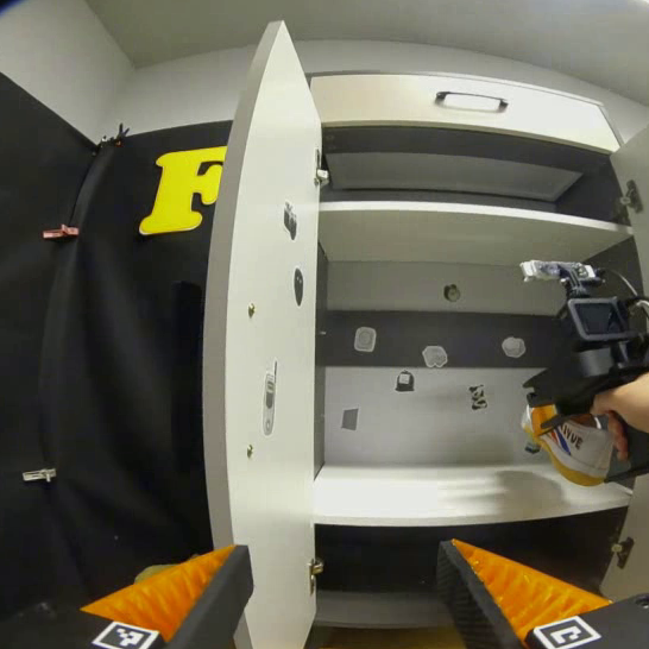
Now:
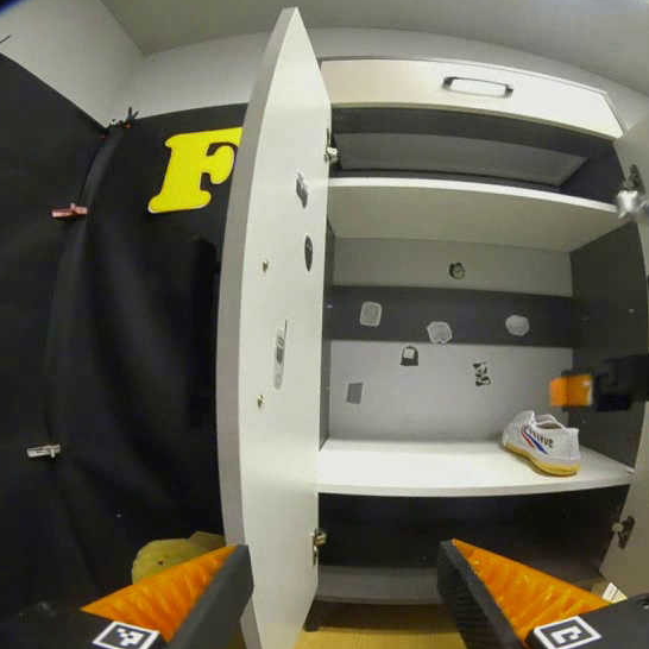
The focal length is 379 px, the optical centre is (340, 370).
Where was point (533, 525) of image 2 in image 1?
[532, 546]
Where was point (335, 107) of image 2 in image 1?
[326, 126]
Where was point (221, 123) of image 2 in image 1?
[213, 140]
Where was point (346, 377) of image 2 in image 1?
[341, 404]
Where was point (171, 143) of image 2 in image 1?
[162, 161]
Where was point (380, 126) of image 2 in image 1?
[373, 145]
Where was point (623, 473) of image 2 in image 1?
[622, 495]
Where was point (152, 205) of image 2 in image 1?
[143, 226]
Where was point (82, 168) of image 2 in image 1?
[73, 187]
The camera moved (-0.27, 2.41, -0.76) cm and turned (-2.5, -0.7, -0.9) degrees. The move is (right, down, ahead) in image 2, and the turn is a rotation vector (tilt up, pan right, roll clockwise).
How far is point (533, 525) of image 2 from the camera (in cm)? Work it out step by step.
In image 1: (532, 546)
Lens distortion: too large to triangulate
Depth by eye ≈ 62.3 cm
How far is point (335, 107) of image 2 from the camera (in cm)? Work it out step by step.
In image 1: (326, 126)
Lens distortion: too large to triangulate
Depth by eye ≈ 47.0 cm
